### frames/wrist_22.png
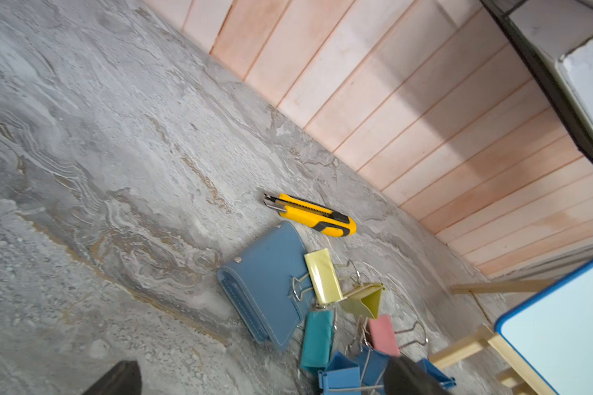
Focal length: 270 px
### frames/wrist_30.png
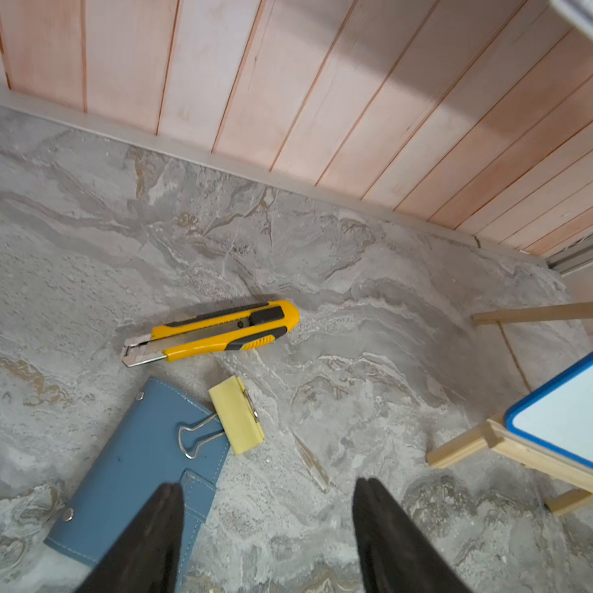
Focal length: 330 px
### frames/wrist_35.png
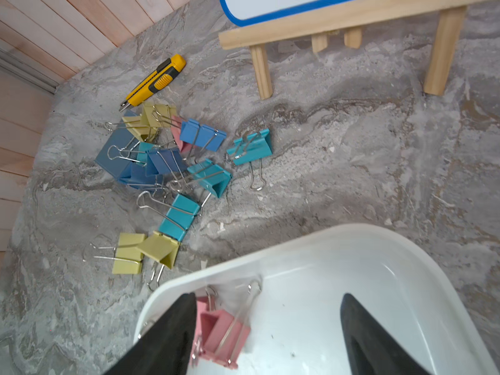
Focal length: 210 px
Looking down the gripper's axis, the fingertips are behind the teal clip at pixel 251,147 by 181 mm.
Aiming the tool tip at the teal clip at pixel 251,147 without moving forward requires 22 mm to the left and 12 mm up.
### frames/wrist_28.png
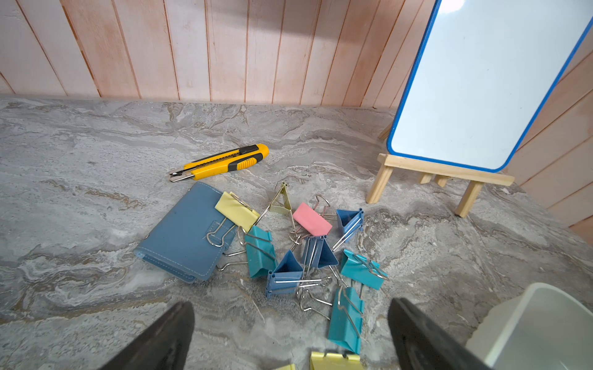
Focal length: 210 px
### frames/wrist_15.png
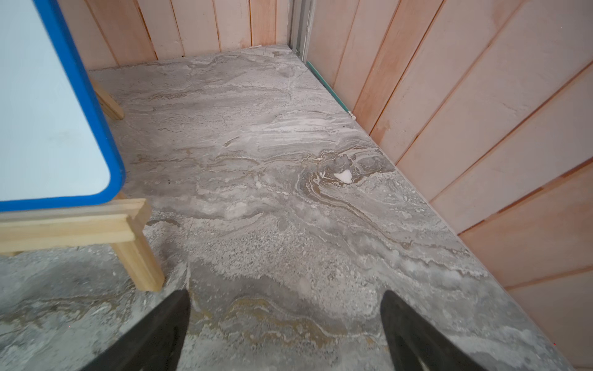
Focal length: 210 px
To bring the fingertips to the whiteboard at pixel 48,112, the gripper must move 110 mm to the left, 72 mm up and 35 mm forward.
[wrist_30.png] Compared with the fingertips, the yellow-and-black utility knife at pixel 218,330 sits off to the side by 42 mm to the left.
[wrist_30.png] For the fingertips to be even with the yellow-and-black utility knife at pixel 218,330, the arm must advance 175 mm.
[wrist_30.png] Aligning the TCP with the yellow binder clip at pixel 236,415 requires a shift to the left.
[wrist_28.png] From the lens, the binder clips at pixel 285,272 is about 197 mm away.
